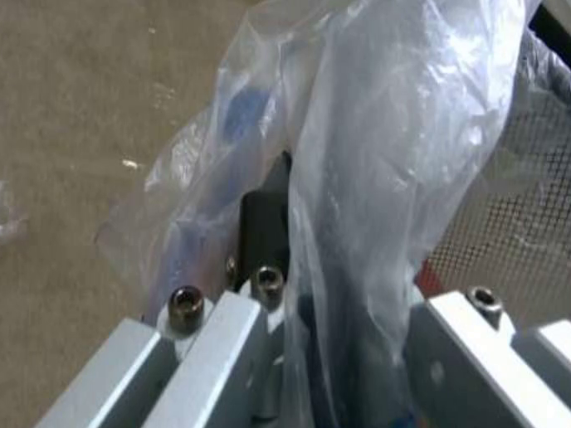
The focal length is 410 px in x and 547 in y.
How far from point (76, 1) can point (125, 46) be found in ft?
0.392

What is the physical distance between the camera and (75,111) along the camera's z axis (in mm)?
648

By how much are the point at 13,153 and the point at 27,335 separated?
0.701 ft

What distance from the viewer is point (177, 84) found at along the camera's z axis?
0.817 metres

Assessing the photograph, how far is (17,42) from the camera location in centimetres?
65.4

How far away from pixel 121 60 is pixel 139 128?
0.453ft

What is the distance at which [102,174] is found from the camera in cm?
61.7

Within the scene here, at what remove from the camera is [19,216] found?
51.6 cm

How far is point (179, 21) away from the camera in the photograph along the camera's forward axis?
93.2cm

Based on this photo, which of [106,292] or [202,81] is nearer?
[106,292]

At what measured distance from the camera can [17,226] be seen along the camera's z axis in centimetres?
49.3

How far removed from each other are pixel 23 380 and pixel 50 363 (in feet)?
0.095

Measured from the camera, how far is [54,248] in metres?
0.525

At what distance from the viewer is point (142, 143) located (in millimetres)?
692

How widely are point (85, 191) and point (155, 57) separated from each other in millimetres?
323

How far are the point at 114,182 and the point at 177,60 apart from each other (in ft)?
1.034

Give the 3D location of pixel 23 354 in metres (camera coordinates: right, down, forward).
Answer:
(-0.297, 0.120, 0.450)

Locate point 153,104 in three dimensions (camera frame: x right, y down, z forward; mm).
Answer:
(-250, -157, 752)

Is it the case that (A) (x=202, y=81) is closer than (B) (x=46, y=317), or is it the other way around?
(B) (x=46, y=317)

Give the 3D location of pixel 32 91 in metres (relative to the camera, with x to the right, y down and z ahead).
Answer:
(-0.406, -0.147, 0.623)
